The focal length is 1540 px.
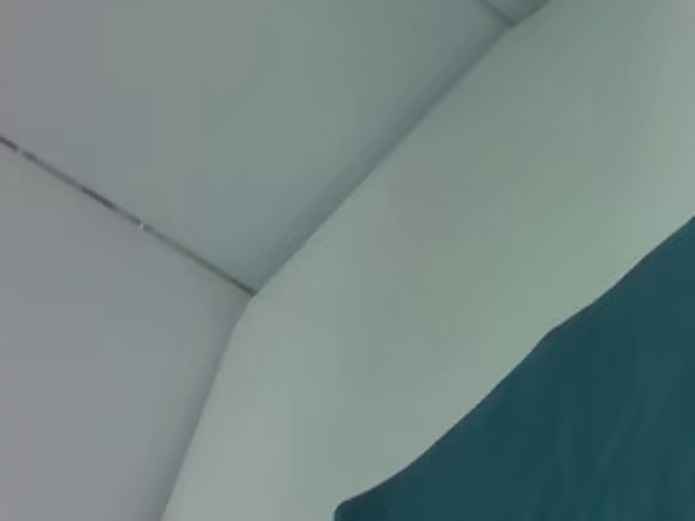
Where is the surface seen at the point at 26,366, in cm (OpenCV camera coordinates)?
(-23.5, 7.9, 118.6)

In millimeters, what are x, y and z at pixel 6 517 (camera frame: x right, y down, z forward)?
(-237, 181, 1123)

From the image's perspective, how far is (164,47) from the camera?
1142mm

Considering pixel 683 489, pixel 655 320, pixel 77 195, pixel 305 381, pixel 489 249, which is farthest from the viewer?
pixel 77 195

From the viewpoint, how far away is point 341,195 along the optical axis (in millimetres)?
1218

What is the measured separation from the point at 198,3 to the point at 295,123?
119mm

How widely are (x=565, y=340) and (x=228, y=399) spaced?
53.3cm

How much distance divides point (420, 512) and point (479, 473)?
0.168 ft

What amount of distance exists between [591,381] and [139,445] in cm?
61.5

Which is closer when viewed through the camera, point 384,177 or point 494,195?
point 494,195

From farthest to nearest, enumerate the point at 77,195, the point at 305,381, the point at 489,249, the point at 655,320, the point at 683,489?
the point at 77,195, the point at 305,381, the point at 489,249, the point at 655,320, the point at 683,489

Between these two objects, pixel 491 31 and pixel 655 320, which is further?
pixel 491 31

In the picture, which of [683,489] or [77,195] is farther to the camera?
[77,195]

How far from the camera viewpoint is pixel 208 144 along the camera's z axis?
1202 millimetres

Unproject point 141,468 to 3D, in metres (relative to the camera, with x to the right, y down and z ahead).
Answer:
(-0.154, 0.158, 1.195)

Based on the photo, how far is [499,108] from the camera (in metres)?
1.007

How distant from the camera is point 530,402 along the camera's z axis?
0.699 meters

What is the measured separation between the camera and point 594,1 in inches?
37.77

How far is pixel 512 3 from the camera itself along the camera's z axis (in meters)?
1.064

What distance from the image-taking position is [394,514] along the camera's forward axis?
77.1 cm

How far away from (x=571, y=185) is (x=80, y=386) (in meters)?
0.522

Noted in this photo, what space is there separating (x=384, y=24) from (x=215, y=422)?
0.334 meters

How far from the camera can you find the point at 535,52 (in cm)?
100.8
